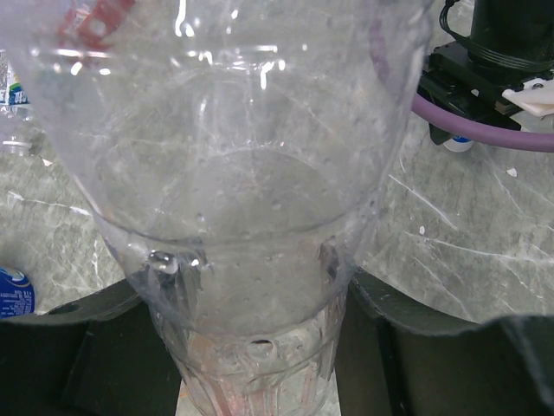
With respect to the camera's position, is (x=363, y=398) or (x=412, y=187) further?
(x=412, y=187)

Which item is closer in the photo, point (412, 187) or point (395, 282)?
point (395, 282)

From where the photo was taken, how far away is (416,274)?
323 mm

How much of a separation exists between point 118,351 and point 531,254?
35.8 centimetres

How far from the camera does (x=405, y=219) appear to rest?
341 millimetres

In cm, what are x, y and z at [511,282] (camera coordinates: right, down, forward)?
(21.3, 6.5, 30.4)

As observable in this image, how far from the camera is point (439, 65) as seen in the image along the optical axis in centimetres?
26.4

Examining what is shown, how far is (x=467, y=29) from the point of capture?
394mm

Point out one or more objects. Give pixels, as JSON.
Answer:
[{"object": "clear plastic bottle", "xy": [242, 173]}]

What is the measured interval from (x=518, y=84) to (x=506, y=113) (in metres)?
0.02

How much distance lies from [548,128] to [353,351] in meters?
0.38

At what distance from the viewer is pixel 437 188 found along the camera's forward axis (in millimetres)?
344

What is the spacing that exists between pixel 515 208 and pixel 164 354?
1.136ft

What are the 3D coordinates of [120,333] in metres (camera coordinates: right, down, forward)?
(-0.033, 0.026, 0.072)

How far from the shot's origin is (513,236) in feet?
1.03

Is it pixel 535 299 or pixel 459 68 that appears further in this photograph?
pixel 535 299

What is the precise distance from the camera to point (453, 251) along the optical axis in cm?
32.2

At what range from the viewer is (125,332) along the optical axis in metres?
0.07
